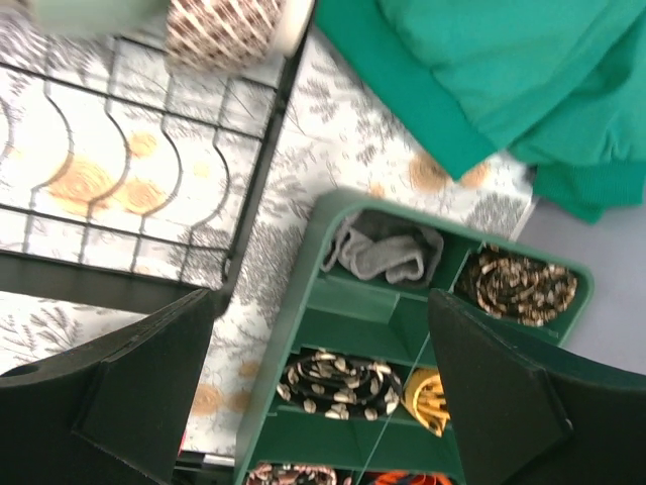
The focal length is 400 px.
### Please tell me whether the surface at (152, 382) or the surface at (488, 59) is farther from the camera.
The surface at (488, 59).

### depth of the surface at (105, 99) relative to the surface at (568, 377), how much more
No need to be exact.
209 mm.

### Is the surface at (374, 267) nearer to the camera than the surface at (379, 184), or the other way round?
The surface at (374, 267).

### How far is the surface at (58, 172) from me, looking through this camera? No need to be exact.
285 mm.

